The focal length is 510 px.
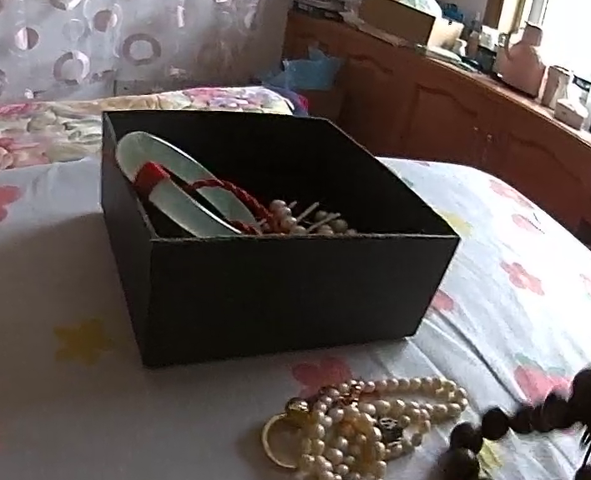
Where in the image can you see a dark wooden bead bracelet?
(543, 447)

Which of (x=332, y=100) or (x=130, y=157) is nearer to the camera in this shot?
(x=130, y=157)

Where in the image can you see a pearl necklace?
(363, 435)

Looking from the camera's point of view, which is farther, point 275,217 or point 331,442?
point 275,217

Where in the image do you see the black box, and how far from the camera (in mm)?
(271, 289), 180 mm

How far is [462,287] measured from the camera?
289 mm

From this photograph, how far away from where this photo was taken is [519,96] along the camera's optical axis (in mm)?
1491

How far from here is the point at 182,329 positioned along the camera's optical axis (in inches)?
6.80

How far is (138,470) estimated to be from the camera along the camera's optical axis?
14.2cm

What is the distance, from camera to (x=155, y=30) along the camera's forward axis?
75.73 inches

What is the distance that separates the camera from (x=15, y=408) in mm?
148

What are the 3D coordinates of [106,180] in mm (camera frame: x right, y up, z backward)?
(-88, 31, -233)

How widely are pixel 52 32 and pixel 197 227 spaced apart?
6.362 ft

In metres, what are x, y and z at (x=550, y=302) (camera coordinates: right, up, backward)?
(0.171, -0.031, -0.311)

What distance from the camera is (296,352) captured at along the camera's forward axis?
20.7 cm

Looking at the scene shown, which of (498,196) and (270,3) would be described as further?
(270,3)

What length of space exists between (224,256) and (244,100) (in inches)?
49.40

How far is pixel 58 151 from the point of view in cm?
95.7

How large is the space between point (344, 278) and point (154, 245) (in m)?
0.075

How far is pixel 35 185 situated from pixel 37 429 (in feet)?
0.597
